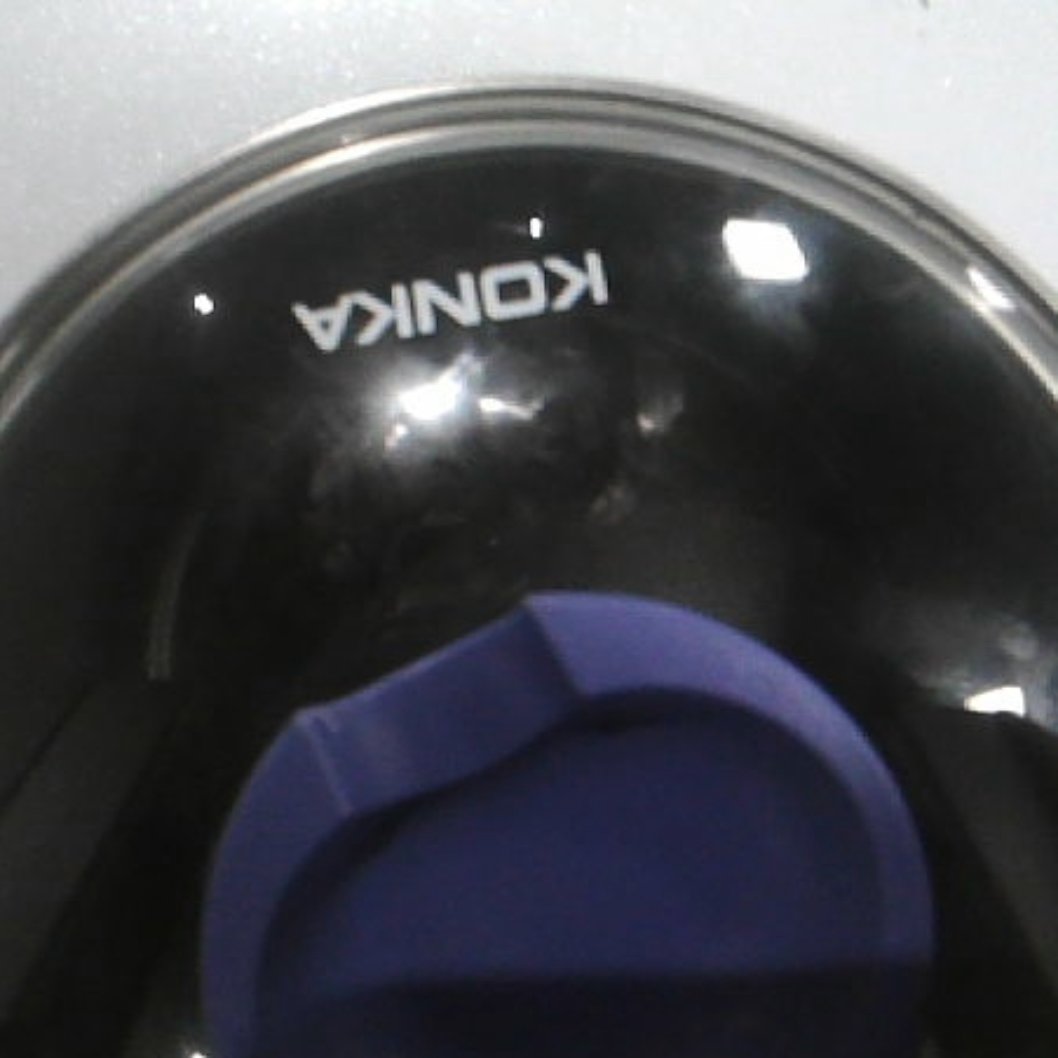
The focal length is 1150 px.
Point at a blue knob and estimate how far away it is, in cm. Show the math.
Location: (561, 883)
Endpoints: (214, 859), (925, 859)
Size in pixels = 925 - 214 = 711 px
Real size ≈ 5.8 cm
Depth = focal length × real size / size in pixels = 1150 × 5.8 / 711 = 9.4 cm
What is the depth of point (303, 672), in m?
0.136
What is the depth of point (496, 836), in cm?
9.7
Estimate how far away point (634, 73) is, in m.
0.223
